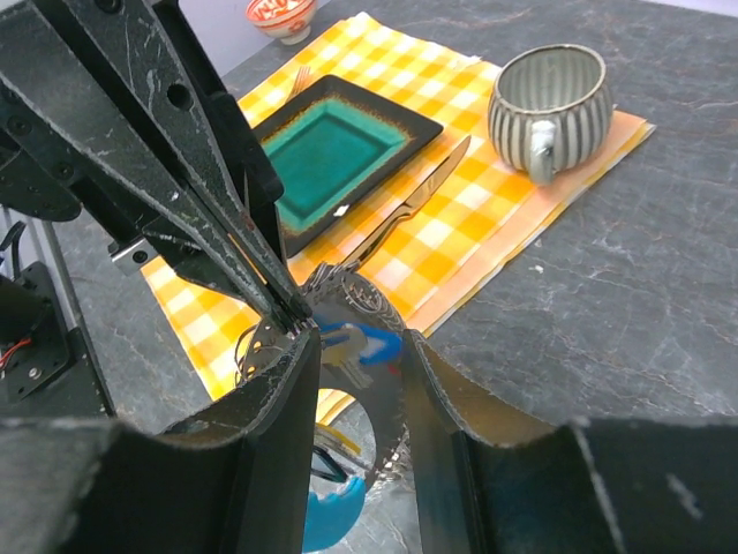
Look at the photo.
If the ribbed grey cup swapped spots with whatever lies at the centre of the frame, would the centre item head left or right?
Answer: right
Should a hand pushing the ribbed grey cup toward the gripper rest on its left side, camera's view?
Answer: no
